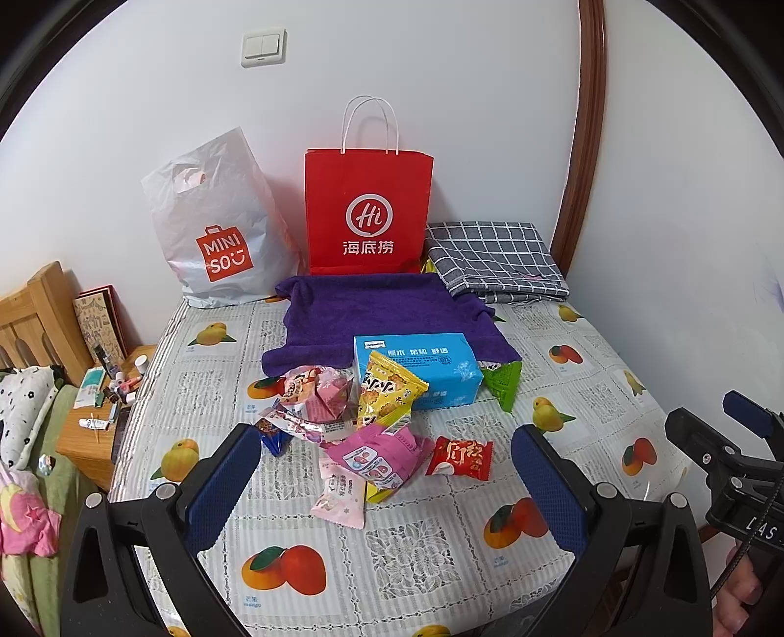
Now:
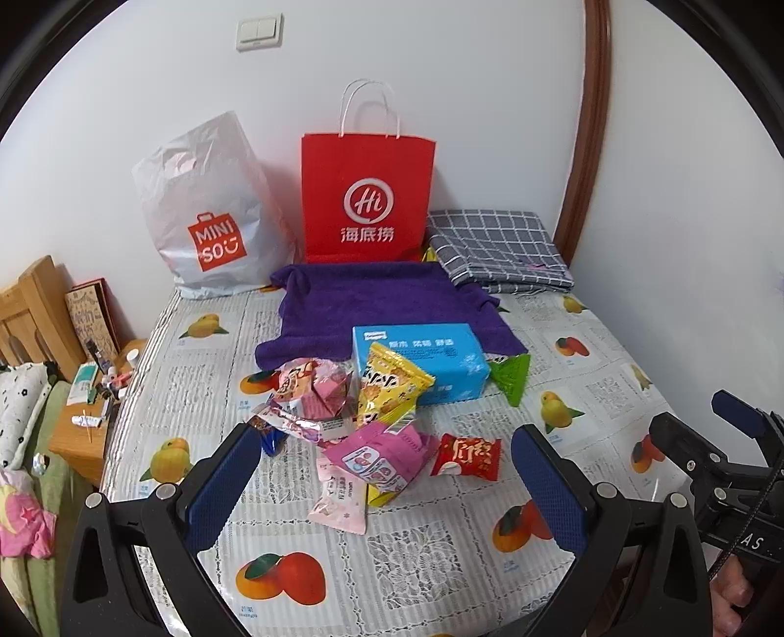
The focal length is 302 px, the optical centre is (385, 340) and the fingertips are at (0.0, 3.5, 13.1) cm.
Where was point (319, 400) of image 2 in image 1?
[322, 404]
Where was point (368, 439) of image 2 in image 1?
[367, 440]
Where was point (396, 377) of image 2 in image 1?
[393, 383]
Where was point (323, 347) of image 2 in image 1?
[326, 355]
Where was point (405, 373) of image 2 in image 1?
[401, 379]
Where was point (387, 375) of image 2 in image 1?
[385, 381]
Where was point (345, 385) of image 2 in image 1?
[346, 390]
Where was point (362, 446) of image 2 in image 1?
[361, 446]
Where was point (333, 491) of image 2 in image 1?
[334, 488]
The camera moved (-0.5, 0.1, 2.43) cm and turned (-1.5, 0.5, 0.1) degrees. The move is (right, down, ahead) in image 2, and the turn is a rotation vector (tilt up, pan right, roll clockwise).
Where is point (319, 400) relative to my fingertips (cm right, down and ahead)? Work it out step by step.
In image 1: (322, 404)
Lens distortion: small
Corrected for the turn = (322, 404) rotated by (1.5, -0.5, -0.1) degrees = (320, 396)
Disparity in y = 396 − 400 = -4 px, too small to triangulate
Depth ≈ 27.7 cm
Right of the camera ≈ -6.3 cm
Down from the camera ≈ 5.6 cm
From the fingertips = (right, down, depth) − fingertips = (-6.3, 5.6, 27.7) − (0.0, 3.5, 13.1) = (-6.3, 2.1, 14.6) cm
Between the fingers? no
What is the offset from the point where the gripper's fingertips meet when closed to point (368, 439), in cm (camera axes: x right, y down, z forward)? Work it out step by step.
In image 1: (367, 440)
Lens distortion: small
Corrected for the turn = (367, 440) rotated by (1.5, -0.5, -0.1) degrees = (365, 431)
Disparity in y = 431 − 439 = -8 px, too small to triangulate
Depth ≈ 25.0 cm
Right of the camera ≈ -1.5 cm
Down from the camera ≈ 8.5 cm
From the fingertips = (right, down, depth) − fingertips = (-1.5, 8.5, 25.0) − (0.0, 3.5, 13.1) = (-1.5, 5.0, 11.9) cm
Between the fingers? no
